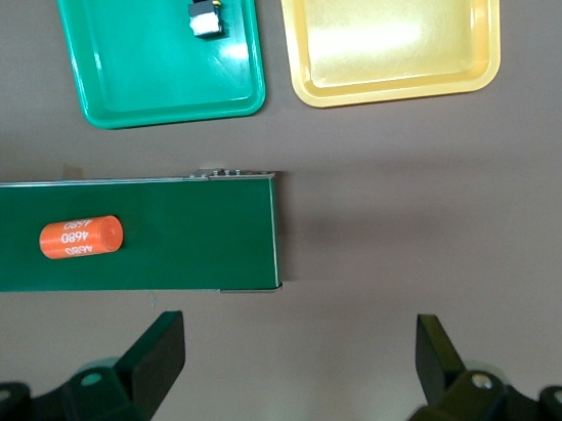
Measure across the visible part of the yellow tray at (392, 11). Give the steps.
True size ≈ 26.7 cm
Edges: (284, 20), (498, 15)
Size in the image = √((498 − 284)² + (20 − 15)²) = 214 px
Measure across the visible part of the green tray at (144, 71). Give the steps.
True size ≈ 25.2 cm
Edges: (65, 31), (254, 13)
Size in the image = √((254 − 65)² + (31 − 13)²) = 190 px
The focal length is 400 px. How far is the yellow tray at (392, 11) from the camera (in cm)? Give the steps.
Distance from the camera = focal length × true size / size in the image = 400 × 26.7 / 214 = 49.9 cm
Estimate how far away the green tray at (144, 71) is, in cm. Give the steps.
Distance from the camera = focal length × true size / size in the image = 400 × 25.2 / 190 = 53.1 cm
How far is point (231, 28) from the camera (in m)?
0.523
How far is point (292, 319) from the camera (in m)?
0.607
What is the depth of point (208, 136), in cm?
55.5
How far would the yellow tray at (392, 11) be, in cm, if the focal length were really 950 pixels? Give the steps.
Distance from the camera = focal length × true size / size in the image = 950 × 26.7 / 214 = 118.5 cm
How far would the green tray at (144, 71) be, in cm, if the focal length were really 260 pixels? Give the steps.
Distance from the camera = focal length × true size / size in the image = 260 × 25.2 / 190 = 34.5 cm
